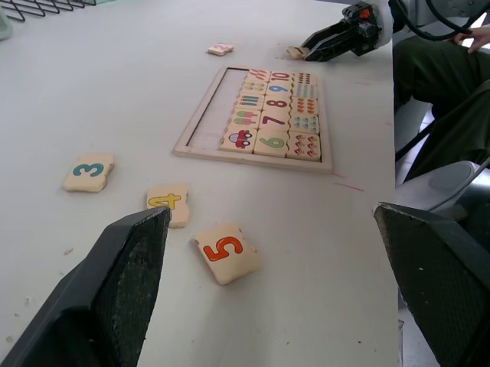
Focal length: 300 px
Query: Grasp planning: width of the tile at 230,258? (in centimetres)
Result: From the image, the width of the tile at 230,258 is estimated at 2.5cm.
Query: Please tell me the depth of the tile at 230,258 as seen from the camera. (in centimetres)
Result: The distance from the camera to the tile at 230,258 is 16.7cm.
